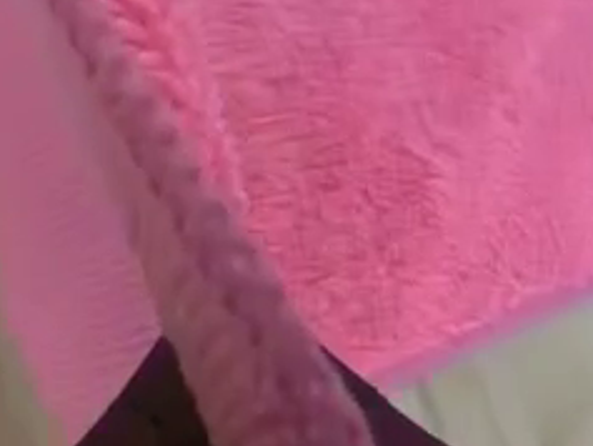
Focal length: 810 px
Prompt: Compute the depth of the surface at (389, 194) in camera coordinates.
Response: 17.2 cm.

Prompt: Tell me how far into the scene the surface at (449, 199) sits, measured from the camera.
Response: 17.7 cm.

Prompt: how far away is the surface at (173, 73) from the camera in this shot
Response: 15.4 cm.

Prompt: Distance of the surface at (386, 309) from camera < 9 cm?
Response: No.

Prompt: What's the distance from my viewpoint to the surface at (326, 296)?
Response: 16.7 cm.

